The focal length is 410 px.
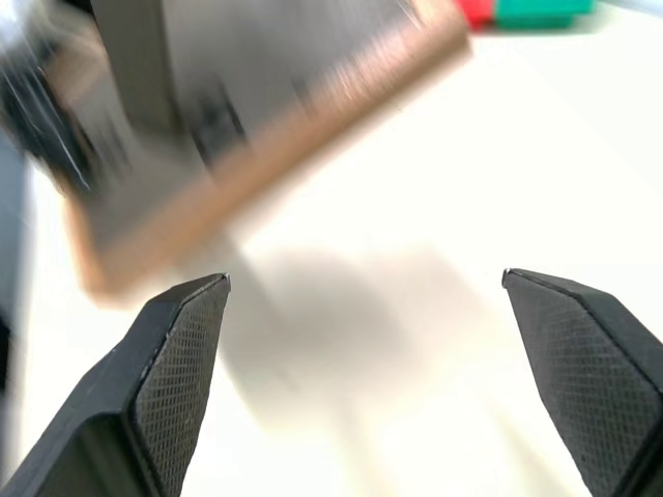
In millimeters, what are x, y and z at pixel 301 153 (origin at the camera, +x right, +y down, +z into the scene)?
(-8, -32, 137)

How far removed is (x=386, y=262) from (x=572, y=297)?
0.183 meters

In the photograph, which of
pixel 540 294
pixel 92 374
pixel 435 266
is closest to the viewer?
pixel 92 374

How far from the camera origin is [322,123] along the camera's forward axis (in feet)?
0.432

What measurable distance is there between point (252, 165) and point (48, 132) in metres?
0.095

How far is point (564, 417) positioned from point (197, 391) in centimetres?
7.1

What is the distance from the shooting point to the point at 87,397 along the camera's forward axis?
5.8 centimetres

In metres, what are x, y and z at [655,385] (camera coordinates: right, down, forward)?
(0.046, 0.019, 0.057)

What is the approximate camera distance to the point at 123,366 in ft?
0.204

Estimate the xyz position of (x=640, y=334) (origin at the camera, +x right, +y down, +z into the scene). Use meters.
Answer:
(0.051, 0.014, 0.066)

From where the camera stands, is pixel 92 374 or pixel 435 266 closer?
pixel 92 374

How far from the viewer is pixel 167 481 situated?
6.7 centimetres

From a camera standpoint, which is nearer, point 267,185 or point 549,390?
point 549,390

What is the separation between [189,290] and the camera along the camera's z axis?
84 mm

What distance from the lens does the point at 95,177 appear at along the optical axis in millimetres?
167

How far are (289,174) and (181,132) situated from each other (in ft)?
0.152

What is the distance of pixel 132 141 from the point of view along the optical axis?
0.536 ft

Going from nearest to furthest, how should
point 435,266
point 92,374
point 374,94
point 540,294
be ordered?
point 92,374
point 540,294
point 374,94
point 435,266

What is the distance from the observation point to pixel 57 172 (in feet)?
0.548

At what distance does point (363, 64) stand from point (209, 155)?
0.061 meters

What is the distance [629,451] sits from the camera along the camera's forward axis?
0.061 m

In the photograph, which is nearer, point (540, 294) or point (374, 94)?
point (540, 294)
